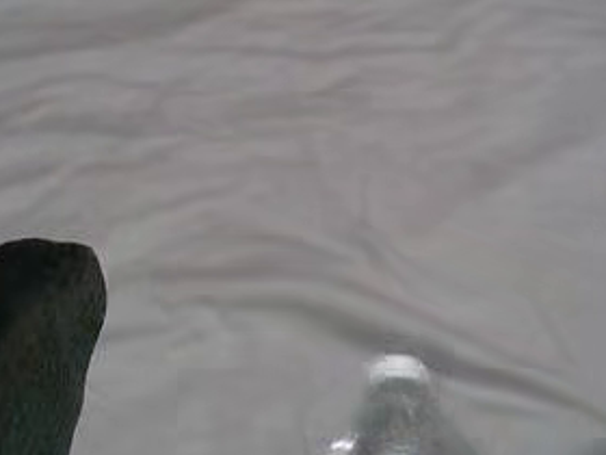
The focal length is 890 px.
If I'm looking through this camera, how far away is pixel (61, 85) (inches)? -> I'd say 27.9 inches.
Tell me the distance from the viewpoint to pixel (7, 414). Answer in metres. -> Close to 0.075 metres.
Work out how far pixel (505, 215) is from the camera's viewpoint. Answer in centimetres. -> Maybe 50.4 centimetres.
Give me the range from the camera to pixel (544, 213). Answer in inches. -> About 19.7 inches.
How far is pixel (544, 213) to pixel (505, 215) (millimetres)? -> I get 22 millimetres.
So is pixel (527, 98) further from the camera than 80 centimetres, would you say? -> No.
